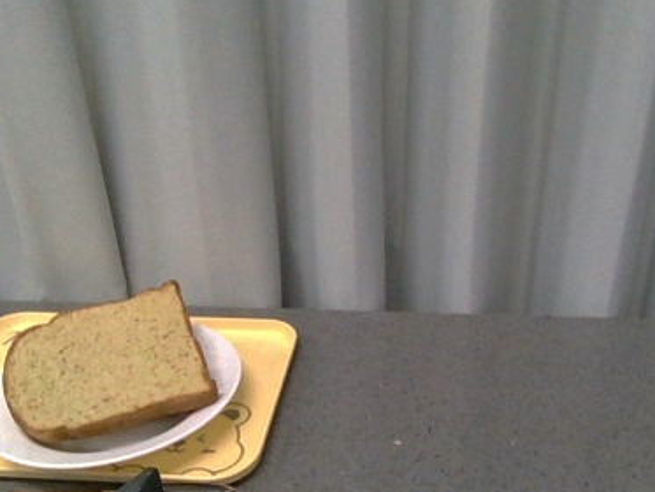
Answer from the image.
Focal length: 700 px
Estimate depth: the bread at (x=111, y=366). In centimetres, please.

About 53.1 centimeters

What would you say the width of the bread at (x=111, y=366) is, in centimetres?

About 14.3 centimeters

